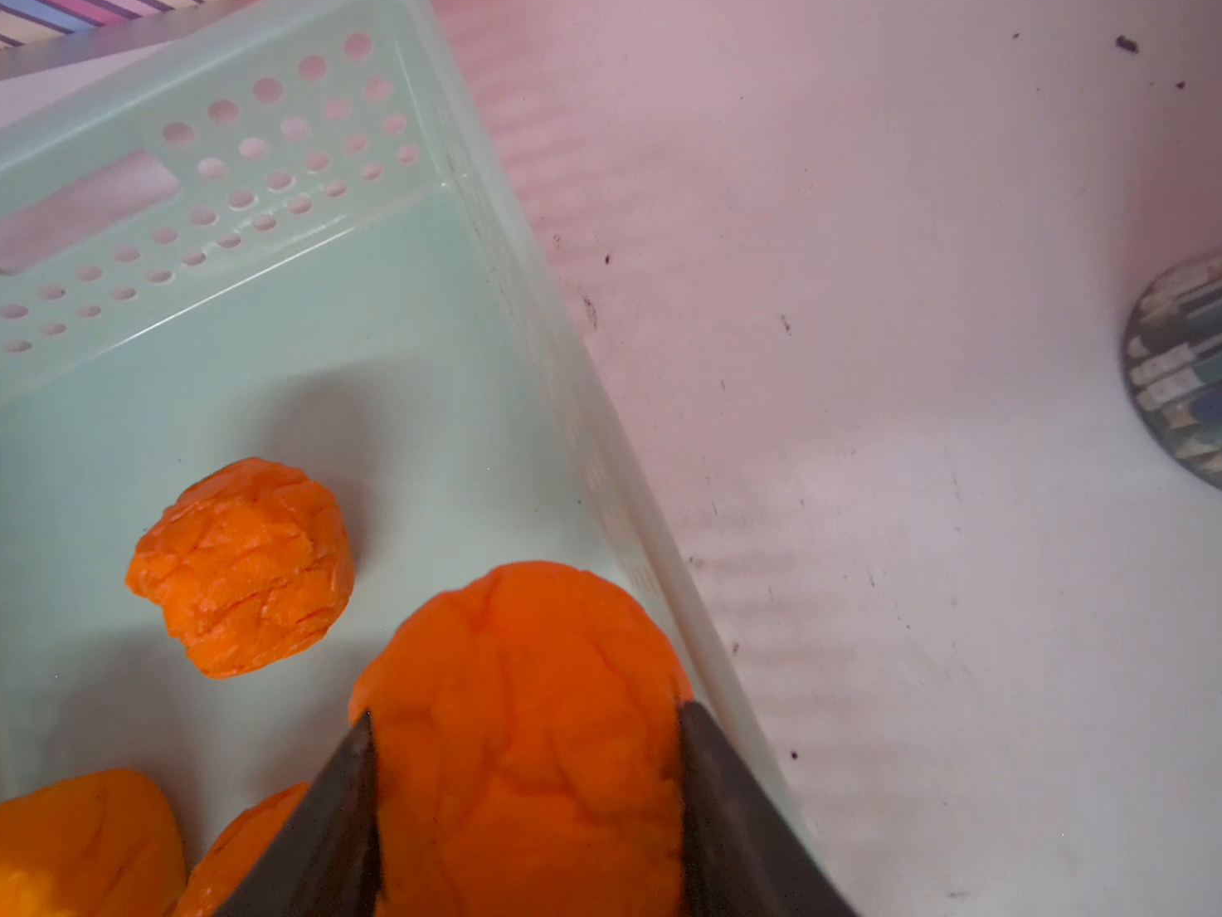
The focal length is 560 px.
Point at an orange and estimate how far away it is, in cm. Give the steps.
Pixel: (242, 566)
Opposite edges: (187, 490), (317, 640)
Span in pixels = √((317 - 187)² + (640 - 490)²) = 198 px
Real span ≈ 5.8 cm
Depth = focal length × real span / span in pixels = 560 × 5.8 / 198 = 16.4 cm
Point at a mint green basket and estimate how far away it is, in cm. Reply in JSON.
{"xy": [319, 317], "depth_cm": 22.4}
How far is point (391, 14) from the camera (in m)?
0.16
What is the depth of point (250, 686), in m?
0.20
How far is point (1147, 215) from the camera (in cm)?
20.3
